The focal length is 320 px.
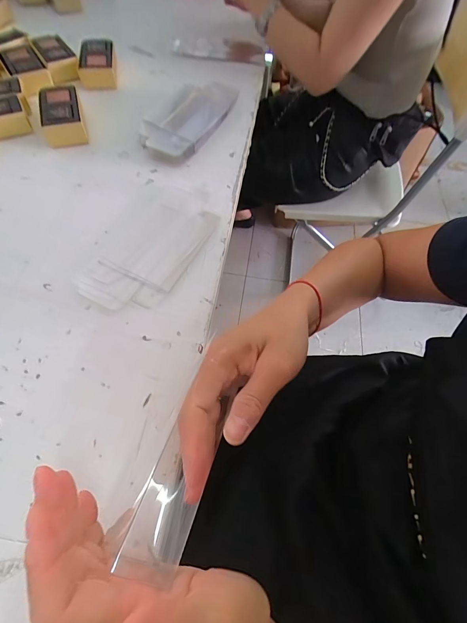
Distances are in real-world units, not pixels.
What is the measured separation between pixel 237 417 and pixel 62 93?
568 mm

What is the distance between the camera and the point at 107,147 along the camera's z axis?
18.80 inches

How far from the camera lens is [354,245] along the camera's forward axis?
35.5 cm

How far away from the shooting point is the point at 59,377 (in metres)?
0.293

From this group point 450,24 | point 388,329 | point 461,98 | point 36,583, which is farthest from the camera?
point 388,329

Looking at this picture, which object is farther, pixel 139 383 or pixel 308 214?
pixel 308 214

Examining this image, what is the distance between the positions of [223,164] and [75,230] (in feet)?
0.760

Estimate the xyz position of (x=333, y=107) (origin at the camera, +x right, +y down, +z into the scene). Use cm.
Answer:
(22.4, -45.7, 70.8)

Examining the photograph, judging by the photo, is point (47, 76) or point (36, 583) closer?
point (36, 583)

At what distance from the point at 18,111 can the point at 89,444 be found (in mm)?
486

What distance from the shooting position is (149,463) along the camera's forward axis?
0.858 feet

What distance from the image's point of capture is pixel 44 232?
0.377m

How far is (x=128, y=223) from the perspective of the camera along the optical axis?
15.51 inches

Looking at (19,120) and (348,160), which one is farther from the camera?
(348,160)

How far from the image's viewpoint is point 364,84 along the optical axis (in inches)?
25.51

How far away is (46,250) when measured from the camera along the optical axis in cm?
36.7

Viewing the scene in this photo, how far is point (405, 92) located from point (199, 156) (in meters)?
0.526

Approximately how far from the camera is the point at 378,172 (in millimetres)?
844

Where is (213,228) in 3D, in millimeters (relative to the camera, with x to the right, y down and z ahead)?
(-25, -104, 398)

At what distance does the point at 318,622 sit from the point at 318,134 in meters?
0.889

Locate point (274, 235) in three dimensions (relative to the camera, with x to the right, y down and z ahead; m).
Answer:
(0.186, -0.349, 1.446)

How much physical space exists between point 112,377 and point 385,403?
0.348m

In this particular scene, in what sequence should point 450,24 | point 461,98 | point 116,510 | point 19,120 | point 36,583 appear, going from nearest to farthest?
1. point 36,583
2. point 116,510
3. point 19,120
4. point 450,24
5. point 461,98
